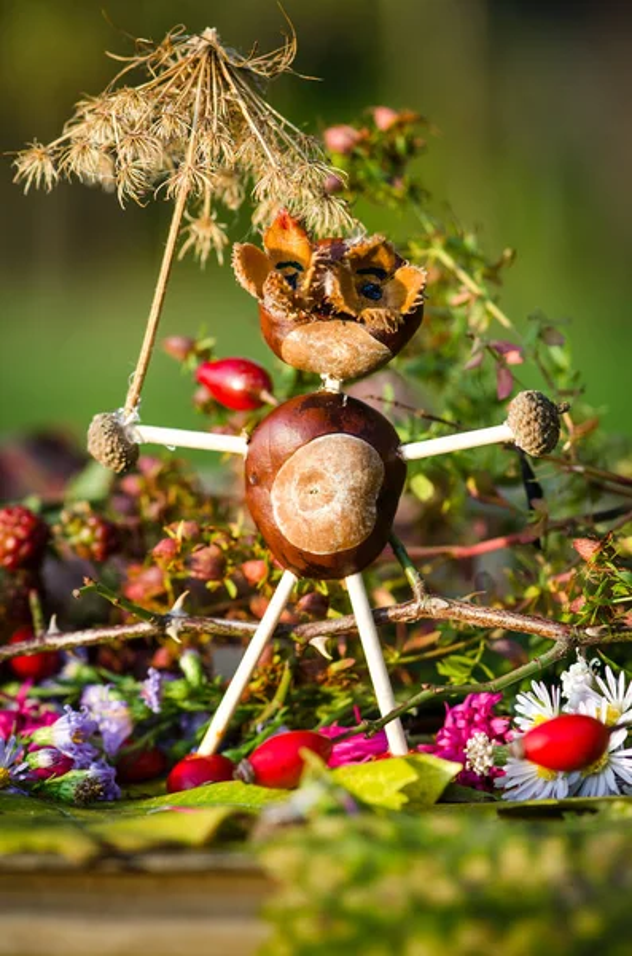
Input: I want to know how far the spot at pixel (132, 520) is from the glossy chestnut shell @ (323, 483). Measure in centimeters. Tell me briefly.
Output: 12.3 centimeters or so.
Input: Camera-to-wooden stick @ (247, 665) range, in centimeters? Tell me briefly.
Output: Maybe 32.4 centimeters.
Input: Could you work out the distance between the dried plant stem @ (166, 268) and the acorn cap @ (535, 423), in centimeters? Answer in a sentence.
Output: They're about 7.4 centimeters apart.
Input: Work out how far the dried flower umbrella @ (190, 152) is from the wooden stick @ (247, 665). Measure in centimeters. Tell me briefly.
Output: Roughly 9.4 centimeters in a straight line.
